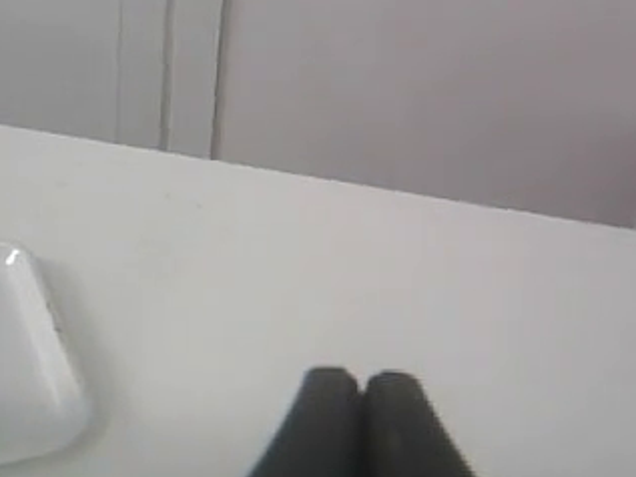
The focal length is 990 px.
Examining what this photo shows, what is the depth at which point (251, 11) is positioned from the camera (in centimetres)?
105.4

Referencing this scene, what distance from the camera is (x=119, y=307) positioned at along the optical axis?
590 millimetres

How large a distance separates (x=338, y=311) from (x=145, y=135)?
617 mm

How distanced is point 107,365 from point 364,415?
1.512ft

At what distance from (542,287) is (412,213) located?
0.117 m

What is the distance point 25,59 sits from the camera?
3.748ft

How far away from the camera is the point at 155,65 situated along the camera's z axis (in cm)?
111.0

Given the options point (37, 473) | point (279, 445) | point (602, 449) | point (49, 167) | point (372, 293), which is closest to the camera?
point (279, 445)

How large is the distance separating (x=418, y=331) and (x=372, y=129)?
1.734ft

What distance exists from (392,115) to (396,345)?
0.539m

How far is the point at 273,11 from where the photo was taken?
3.441 ft

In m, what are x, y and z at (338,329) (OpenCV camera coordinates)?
(0.012, 0.055, 0.596)

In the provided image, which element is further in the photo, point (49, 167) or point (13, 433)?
point (49, 167)

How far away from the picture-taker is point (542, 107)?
1.047 meters

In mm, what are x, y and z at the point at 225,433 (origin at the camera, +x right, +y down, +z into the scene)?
(-46, 99, 511)

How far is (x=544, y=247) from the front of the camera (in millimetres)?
704

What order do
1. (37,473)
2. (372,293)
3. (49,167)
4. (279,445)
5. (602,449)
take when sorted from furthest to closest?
(49,167) > (372,293) > (602,449) > (37,473) > (279,445)

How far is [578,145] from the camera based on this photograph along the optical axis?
3.491ft

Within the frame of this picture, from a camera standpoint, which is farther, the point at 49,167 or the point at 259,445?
the point at 49,167

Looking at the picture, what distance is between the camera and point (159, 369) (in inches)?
21.55

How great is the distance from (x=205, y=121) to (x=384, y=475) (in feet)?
3.492

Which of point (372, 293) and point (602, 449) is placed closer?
point (602, 449)

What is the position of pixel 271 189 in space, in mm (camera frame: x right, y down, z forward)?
(-34, -37, 732)
